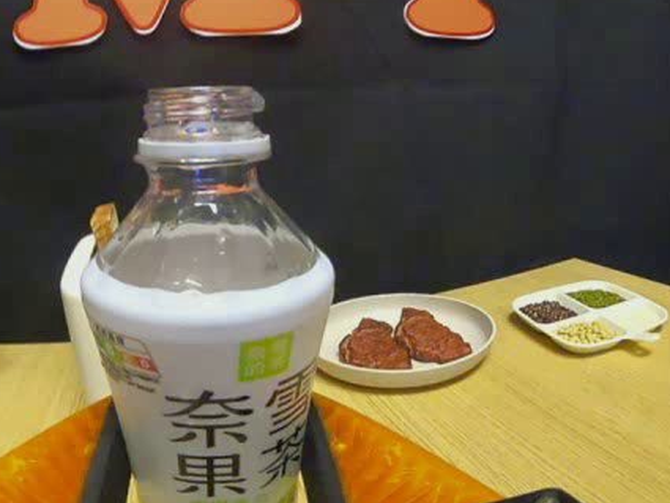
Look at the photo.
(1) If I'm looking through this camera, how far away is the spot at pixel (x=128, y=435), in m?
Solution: 0.12
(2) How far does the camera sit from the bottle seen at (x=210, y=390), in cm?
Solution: 10
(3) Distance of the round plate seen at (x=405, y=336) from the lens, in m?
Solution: 0.47
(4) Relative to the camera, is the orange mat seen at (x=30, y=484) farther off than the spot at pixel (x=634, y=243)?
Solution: no
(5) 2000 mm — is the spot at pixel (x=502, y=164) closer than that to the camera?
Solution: yes
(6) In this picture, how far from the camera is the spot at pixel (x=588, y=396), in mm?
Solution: 360
